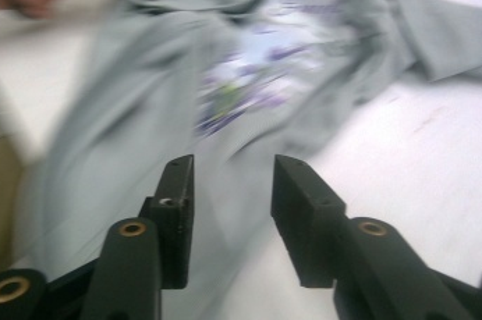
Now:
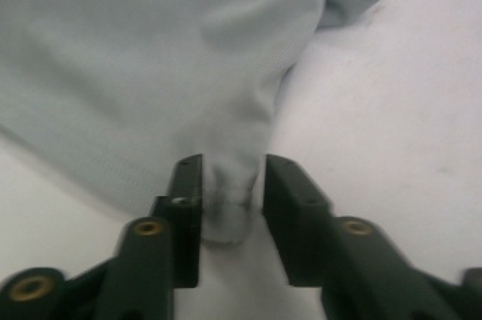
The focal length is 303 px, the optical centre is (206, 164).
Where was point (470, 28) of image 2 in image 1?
out of view
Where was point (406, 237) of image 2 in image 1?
hidden
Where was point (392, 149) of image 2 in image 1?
[411, 223]
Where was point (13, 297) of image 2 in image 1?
on the gripper
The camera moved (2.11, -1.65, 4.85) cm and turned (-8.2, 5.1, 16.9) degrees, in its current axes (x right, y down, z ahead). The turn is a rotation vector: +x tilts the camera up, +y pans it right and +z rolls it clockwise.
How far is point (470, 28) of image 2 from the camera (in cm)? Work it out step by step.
In image 1: out of view, so can't triangulate
Estimated depth ≈ 13.8 cm
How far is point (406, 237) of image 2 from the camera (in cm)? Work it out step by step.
In image 1: hidden, so can't triangulate
Estimated depth ≈ 10.0 cm
